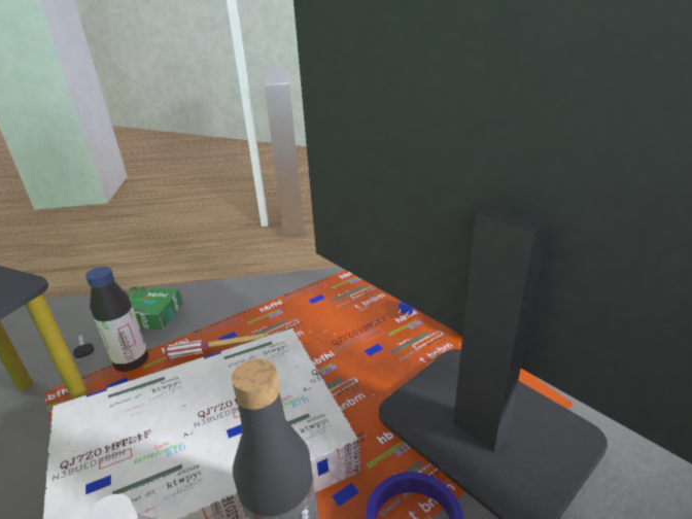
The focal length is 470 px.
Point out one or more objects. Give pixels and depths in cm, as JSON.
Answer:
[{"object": "box", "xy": [186, 436], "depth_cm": 49.5}, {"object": "bottle", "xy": [269, 450], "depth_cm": 33.4}, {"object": "key", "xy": [82, 348], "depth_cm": 70.1}]

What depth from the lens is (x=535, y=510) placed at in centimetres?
45.1

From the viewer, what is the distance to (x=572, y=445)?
509mm

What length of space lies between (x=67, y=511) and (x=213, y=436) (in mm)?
136

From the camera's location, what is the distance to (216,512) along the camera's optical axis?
43.7 centimetres

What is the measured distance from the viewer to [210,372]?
573 mm

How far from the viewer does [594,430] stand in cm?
52.4

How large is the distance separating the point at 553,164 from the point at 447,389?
32.9cm

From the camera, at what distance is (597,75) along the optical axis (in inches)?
12.40

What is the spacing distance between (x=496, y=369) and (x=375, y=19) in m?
0.354

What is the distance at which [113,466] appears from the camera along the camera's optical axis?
18.41 inches

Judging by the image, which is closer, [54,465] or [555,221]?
[555,221]

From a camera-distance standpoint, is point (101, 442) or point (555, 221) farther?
point (101, 442)

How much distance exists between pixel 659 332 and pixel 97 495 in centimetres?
50.4

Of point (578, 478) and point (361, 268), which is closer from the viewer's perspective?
point (578, 478)

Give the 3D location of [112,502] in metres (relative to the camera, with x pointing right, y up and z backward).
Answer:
(-0.156, -0.162, -0.319)

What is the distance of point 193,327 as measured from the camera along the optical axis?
735 millimetres

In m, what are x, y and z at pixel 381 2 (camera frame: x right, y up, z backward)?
(0.033, 0.235, -0.428)
